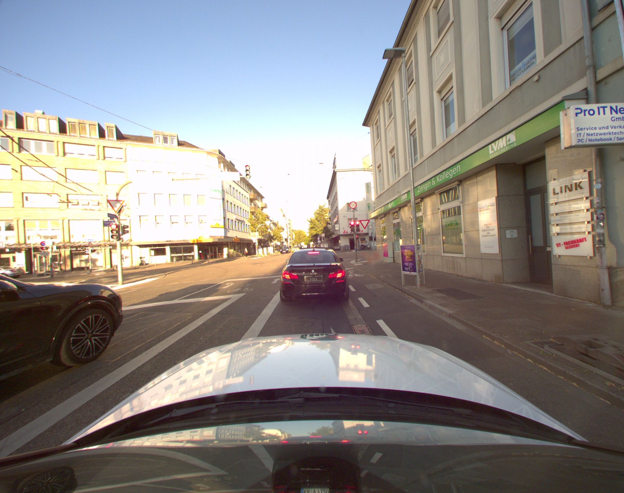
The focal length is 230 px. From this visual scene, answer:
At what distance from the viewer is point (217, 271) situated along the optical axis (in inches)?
629

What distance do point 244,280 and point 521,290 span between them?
32.3ft

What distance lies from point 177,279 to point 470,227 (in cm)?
1417

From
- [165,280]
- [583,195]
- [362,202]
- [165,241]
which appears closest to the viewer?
[583,195]

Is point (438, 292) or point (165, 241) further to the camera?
point (165, 241)

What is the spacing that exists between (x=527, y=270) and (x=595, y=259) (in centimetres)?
246

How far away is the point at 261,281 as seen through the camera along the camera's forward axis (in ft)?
34.5

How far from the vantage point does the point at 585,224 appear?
169 inches

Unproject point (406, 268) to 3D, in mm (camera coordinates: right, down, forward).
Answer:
(2803, 714, 7238)

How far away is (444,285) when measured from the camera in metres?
6.75

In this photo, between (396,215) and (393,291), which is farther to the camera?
(396,215)

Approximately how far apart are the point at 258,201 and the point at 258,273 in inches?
2114

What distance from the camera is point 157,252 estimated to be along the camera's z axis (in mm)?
35448

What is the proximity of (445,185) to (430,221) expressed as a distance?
6.42 feet

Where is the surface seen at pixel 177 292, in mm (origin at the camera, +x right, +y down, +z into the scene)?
(-5131, 1731, 8616)

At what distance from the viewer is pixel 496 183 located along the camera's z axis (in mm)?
6418

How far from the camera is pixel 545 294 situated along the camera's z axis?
506 centimetres

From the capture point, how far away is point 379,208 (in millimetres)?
16060

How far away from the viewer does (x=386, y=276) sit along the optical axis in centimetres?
934

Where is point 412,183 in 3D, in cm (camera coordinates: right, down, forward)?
(294, -184, 712)

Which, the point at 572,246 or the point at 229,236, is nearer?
the point at 572,246

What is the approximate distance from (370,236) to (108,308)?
45877 millimetres

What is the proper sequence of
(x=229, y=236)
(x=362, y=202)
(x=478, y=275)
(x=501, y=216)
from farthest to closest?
1. (x=362, y=202)
2. (x=229, y=236)
3. (x=478, y=275)
4. (x=501, y=216)
